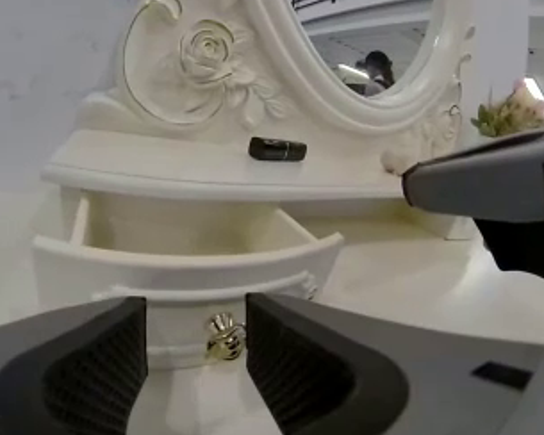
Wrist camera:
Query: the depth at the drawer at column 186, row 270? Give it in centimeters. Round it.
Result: 10 centimeters.
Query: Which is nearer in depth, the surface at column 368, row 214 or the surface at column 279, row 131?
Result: The surface at column 279, row 131 is nearer the lens.
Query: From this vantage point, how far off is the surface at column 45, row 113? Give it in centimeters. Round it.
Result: It's about 21 centimeters away.
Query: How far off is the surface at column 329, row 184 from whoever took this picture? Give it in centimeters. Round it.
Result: The surface at column 329, row 184 sits about 24 centimeters away.
